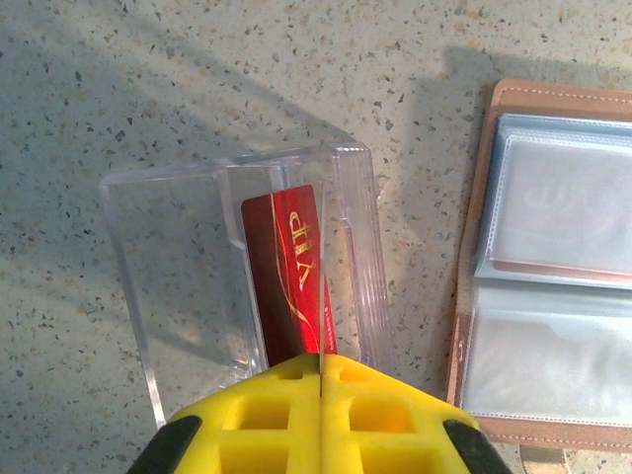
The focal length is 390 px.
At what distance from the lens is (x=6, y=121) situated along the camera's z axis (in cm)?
15.9

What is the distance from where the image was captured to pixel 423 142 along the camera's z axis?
0.16 metres

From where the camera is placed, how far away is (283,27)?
155 millimetres

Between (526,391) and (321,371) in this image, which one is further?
(526,391)

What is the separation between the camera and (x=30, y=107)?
0.16 metres

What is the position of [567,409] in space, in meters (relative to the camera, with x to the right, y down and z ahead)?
(0.114, 0.078, 0.172)

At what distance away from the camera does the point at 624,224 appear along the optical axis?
15.7 centimetres

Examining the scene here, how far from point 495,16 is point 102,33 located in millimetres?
160

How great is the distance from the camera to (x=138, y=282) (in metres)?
0.17

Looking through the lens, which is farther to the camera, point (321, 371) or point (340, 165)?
point (340, 165)

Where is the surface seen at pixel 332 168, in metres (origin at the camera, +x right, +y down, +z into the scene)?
(0.007, -0.029, 0.165)

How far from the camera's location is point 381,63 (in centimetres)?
15.8

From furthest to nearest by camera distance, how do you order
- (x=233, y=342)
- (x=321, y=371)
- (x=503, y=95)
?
(x=233, y=342) → (x=503, y=95) → (x=321, y=371)

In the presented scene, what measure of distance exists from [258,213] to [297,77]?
2.99 inches

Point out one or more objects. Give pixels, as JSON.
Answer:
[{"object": "clear plastic box", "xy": [187, 277]}]

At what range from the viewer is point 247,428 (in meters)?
0.07

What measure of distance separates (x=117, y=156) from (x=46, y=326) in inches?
3.37
